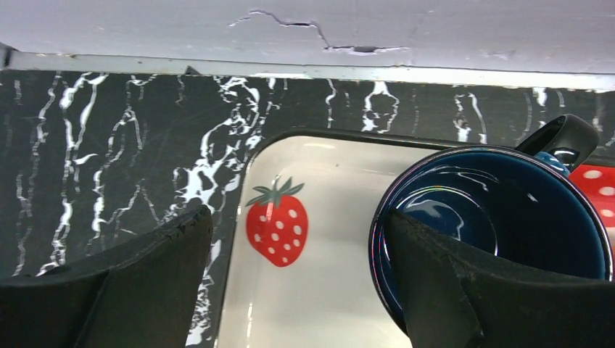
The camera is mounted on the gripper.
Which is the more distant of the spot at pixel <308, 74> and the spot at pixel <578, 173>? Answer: The spot at pixel <308, 74>.
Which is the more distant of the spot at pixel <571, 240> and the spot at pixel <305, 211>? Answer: The spot at pixel <305, 211>.
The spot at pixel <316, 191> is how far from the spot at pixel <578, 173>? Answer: 16.3cm.
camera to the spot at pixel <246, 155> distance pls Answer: 24.6cm.
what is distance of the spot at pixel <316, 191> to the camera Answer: 22.6cm.
